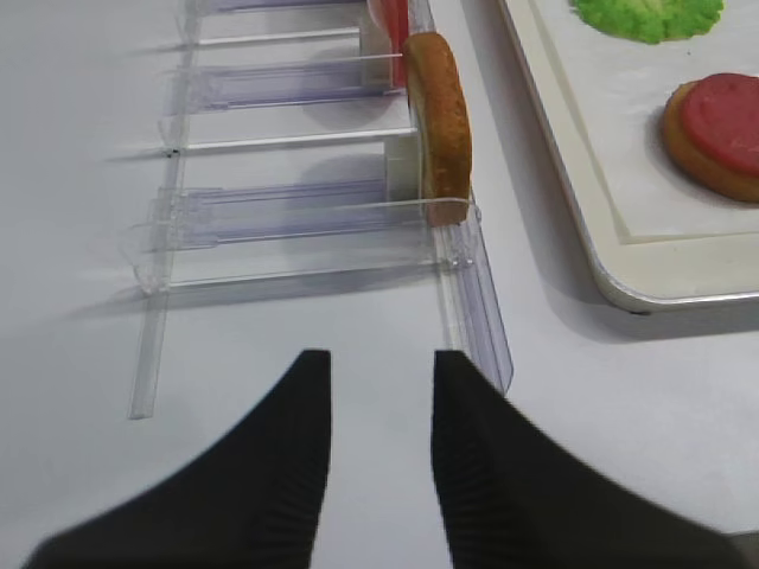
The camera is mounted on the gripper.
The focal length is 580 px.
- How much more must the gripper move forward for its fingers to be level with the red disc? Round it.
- Approximately 26 cm
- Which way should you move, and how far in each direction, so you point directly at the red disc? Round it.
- Right 21 cm, then up 3 cm
